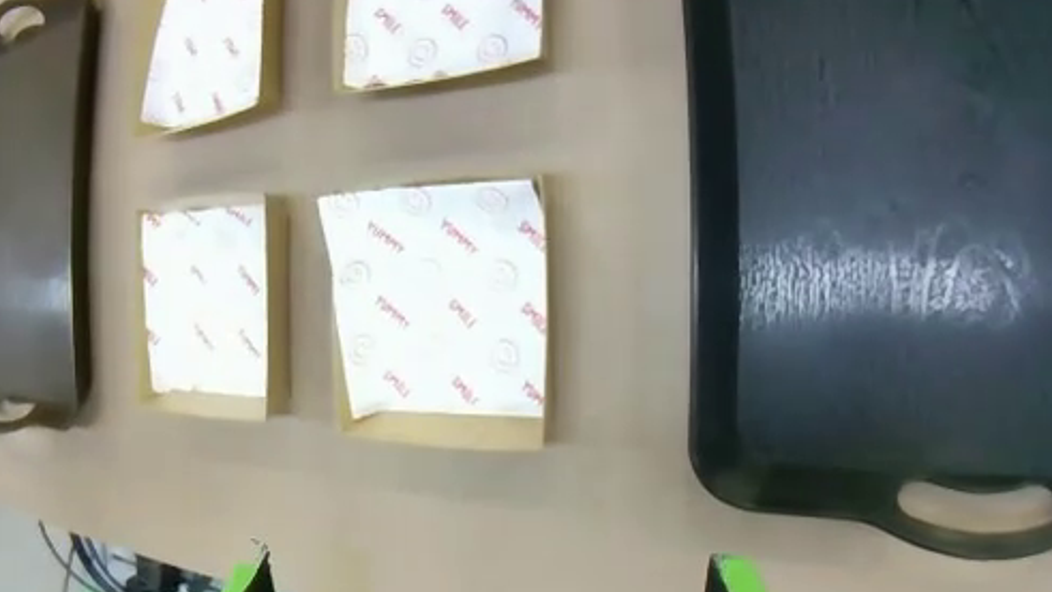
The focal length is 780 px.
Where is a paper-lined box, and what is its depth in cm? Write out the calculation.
Position in the image: (213, 254)
Edges: (213, 198), (216, 417)
Span in pixels = √((216 - 213)² + (417 - 198)²) = 219 px
Actual span ≈ 14.9 cm
Depth = focal length · actual span / span in pixels = 780 · 14.9 / 219 = 53.1 cm
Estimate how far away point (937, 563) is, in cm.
33.1
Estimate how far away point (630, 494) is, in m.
0.402
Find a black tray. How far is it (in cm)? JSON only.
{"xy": [924, 11], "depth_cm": 30.5}
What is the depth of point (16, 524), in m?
2.041
